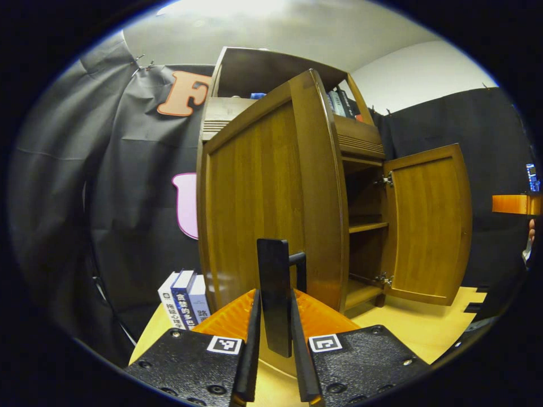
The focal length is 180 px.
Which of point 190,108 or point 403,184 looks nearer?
point 403,184

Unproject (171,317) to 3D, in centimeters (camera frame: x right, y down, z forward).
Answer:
(-23.6, 30.1, 29.4)

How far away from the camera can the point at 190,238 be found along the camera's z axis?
66.7 cm

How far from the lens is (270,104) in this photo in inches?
7.39

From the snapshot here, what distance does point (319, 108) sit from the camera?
0.14 metres

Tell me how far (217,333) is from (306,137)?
0.18 m

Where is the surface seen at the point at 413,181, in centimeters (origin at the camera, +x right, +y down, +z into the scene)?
(40.9, -7.3, 40.0)

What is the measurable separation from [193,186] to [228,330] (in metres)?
0.68

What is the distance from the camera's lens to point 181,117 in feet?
2.09

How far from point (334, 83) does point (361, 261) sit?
0.93 metres

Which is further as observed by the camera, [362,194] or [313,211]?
[362,194]

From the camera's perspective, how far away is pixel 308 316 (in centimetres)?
8.9

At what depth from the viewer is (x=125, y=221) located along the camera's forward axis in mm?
476

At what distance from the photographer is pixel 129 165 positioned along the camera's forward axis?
1.611 feet

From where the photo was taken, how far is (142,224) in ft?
1.75

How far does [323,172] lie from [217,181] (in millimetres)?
210

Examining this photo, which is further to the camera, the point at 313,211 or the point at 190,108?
the point at 190,108
